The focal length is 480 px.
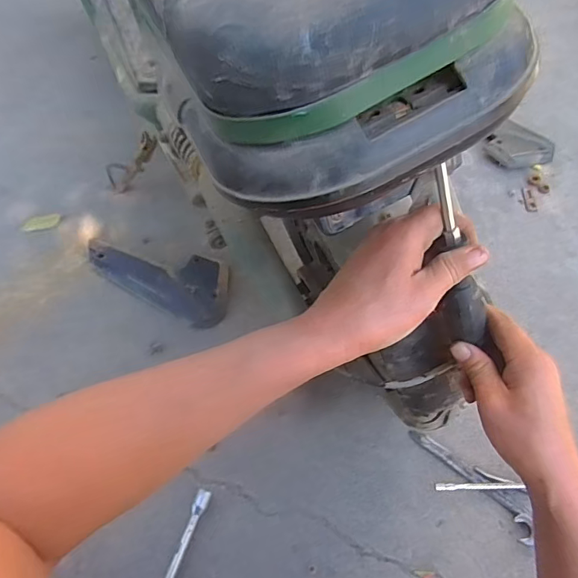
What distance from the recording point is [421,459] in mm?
662

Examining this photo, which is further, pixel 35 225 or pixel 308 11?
pixel 35 225

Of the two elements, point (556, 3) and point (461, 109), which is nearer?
point (461, 109)

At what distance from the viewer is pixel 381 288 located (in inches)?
11.16

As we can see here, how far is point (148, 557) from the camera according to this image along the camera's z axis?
0.62 m

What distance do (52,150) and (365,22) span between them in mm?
1027

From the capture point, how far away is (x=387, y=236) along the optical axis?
294 mm

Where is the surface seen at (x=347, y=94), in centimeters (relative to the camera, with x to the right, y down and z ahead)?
(2.6, -8.0, 20.6)

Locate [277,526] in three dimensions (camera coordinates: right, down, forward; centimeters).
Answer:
(-1.3, 32.7, 63.1)

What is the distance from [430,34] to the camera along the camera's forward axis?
19.8 centimetres

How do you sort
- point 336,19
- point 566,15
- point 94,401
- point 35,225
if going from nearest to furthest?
1. point 336,19
2. point 94,401
3. point 35,225
4. point 566,15

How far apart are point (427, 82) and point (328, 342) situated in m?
0.15

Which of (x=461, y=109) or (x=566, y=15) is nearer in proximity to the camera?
(x=461, y=109)

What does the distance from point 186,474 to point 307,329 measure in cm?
47.7

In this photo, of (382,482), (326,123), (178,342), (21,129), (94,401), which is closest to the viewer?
(326,123)

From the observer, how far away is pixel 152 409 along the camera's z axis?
0.28 meters

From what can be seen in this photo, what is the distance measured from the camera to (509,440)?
1.009ft

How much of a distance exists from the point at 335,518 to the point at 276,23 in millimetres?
610

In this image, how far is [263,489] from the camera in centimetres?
66.2

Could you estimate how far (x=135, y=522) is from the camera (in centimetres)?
64.2

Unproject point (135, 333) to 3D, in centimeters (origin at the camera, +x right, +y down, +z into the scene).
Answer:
(-24.9, 8.0, 83.3)

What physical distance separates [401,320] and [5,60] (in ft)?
4.25

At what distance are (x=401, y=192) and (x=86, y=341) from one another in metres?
0.68
